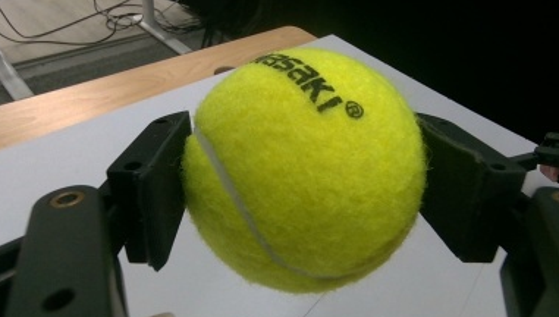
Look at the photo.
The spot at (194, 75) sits forty-nine centimetres from the camera.
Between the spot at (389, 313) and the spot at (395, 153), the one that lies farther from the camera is the spot at (389, 313).
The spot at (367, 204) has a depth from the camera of six centimetres.
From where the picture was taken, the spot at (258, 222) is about six centimetres away.
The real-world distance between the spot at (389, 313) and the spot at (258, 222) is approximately twenty-four centimetres.
